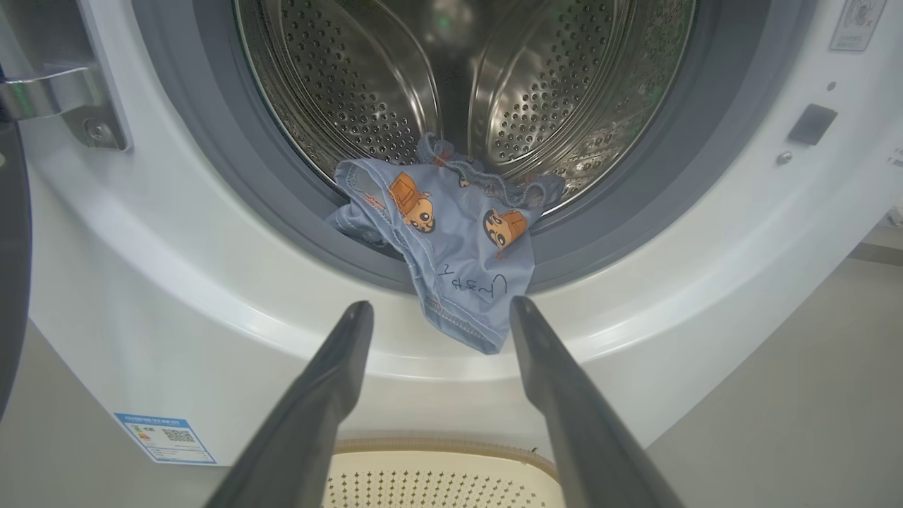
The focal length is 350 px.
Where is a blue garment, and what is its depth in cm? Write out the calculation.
Position in the image: (421, 207)
Opposite edges: (351, 202), (533, 269)
Apparent size = √((533 − 351)² + (269 − 202)²) = 194 px
Actual size ≈ 13.5 cm
Distance = focal length × actual size ÷ apparent size = 350 × 13.5 ÷ 194 = 24.4 cm
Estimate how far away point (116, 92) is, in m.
0.164
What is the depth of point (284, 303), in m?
0.252
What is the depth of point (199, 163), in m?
0.190
